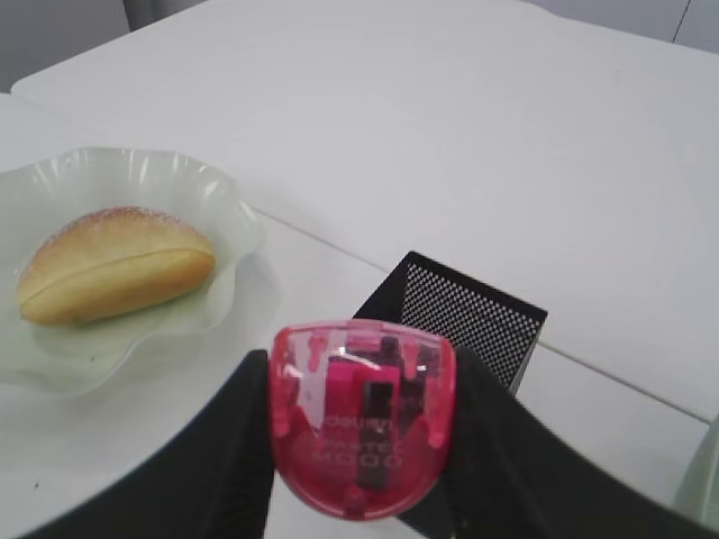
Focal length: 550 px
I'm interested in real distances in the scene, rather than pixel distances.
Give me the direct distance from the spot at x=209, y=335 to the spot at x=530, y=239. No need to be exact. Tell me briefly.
Looks like 10 in.
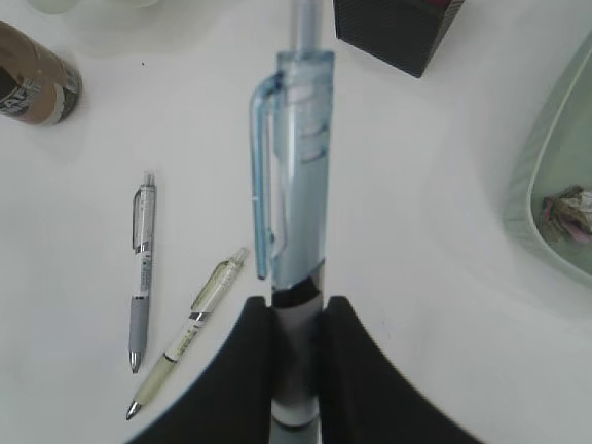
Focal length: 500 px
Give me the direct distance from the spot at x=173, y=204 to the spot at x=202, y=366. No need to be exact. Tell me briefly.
Looks like 5 in.
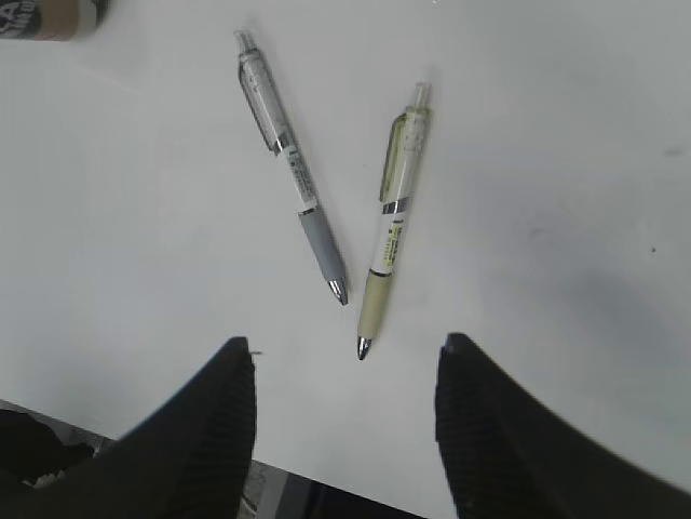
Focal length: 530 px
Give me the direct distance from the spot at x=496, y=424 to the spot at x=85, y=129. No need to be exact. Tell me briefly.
Looks like 12 in.
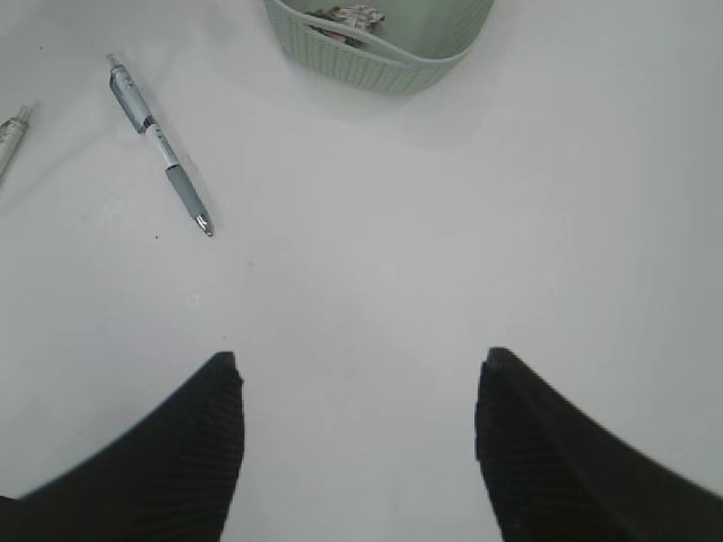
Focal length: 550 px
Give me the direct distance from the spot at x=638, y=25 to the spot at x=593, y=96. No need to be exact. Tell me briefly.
Looks like 3 in.
